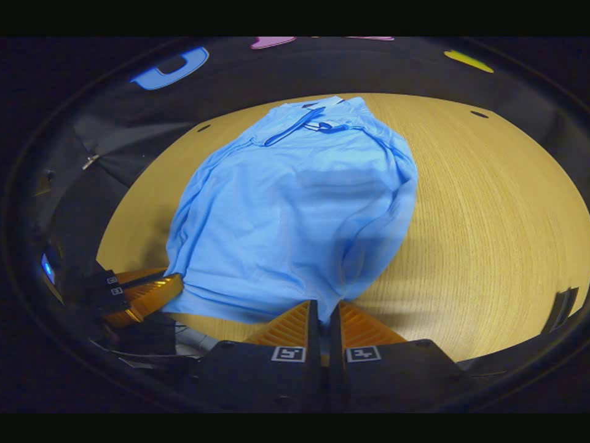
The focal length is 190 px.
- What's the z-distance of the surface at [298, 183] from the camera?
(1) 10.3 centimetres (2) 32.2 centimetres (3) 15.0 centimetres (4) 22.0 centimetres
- 4
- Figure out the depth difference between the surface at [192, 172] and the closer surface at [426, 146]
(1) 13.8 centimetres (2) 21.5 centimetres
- 1
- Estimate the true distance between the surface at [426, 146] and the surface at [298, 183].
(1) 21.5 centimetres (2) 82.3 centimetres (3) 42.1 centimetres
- 1
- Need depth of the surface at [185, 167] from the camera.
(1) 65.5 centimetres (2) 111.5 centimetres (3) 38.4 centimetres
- 3
